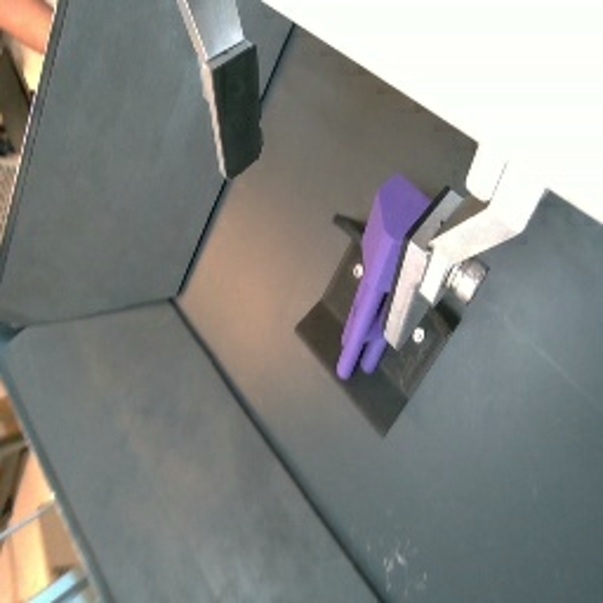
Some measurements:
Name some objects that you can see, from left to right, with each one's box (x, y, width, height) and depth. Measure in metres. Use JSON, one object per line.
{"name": "black plastic holder", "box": [297, 217, 167, 219], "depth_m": 0.360}
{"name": "purple plastic object", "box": [337, 174, 92, 205], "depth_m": 0.255}

